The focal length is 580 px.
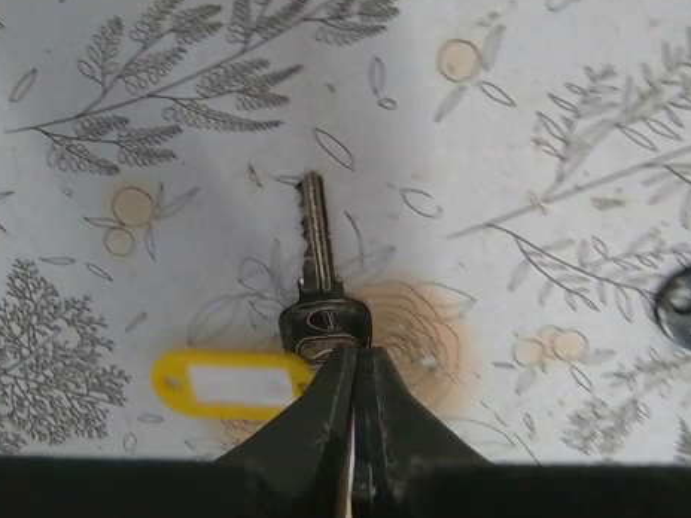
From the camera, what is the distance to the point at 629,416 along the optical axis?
15.2cm

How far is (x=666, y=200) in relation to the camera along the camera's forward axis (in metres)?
0.134

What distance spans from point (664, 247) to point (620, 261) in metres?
0.011

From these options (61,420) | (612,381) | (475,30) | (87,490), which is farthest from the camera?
(61,420)

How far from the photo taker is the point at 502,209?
140 millimetres

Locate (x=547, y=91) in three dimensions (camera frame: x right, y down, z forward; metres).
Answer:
(0.046, -0.038, 0.131)

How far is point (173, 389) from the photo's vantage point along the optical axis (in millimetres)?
168

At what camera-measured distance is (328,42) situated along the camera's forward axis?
13.4cm

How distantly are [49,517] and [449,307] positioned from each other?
0.413 ft

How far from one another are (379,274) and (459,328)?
26mm

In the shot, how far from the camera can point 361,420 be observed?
0.313 feet

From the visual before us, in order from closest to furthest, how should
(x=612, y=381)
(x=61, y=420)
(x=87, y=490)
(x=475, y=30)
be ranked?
1. (x=87, y=490)
2. (x=475, y=30)
3. (x=612, y=381)
4. (x=61, y=420)

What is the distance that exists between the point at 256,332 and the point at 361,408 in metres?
0.066

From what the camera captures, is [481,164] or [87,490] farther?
[481,164]

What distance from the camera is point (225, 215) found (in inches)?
5.90

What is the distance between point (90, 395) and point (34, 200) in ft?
0.194

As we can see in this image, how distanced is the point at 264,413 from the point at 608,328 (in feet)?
0.317

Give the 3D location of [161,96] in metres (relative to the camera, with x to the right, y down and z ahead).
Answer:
(-0.044, -0.039, 0.143)

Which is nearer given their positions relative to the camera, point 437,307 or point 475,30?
point 475,30

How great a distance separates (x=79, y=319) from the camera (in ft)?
0.543

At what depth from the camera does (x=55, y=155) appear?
0.151m

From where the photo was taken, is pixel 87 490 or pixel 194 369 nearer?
pixel 87 490

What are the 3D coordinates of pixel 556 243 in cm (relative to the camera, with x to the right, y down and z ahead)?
(5.2, -0.4, 14.1)
